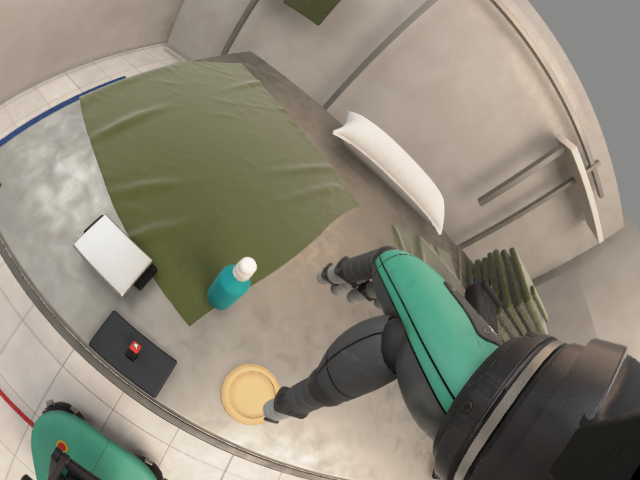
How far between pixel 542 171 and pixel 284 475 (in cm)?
279.9

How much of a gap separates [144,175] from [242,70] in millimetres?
816

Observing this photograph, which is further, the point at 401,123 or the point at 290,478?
the point at 401,123

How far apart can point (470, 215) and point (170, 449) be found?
2702 mm

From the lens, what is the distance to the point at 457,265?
145.5 centimetres

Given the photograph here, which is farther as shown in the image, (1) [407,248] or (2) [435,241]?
(2) [435,241]

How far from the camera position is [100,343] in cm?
32.1

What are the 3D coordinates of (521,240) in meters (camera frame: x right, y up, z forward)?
(1.973, -0.005, 2.010)

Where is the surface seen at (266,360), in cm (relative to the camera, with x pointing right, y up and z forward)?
(-12.1, -27.2, 53.5)

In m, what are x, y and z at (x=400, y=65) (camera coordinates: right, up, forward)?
(0.578, 1.254, 1.511)

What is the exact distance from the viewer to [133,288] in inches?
16.76

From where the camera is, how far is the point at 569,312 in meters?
1.542

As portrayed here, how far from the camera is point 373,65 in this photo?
157.7 centimetres

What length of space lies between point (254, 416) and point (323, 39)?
2.177 meters

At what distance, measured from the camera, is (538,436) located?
1.06 inches

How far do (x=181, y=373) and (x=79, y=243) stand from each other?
0.322 m

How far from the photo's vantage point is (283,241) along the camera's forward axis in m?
0.724

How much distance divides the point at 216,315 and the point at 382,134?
1.023 meters

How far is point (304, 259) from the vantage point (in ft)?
2.435

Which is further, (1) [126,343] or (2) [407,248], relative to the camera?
(2) [407,248]

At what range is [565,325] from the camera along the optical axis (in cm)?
151.1

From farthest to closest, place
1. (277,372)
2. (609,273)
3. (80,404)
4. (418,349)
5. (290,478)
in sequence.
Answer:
(609,273), (290,478), (80,404), (277,372), (418,349)

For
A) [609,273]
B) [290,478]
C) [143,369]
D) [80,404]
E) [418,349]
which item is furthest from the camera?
[609,273]
